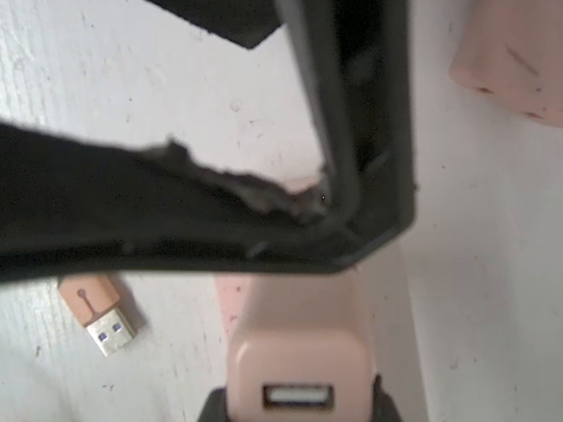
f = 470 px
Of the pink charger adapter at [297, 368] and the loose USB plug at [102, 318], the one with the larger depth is the loose USB plug.
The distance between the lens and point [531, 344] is 18 cm.
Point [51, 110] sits 16 cm from the camera.
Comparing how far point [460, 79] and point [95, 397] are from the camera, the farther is point [95, 397].
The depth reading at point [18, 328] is 18 cm.
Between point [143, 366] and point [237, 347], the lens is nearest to point [237, 347].
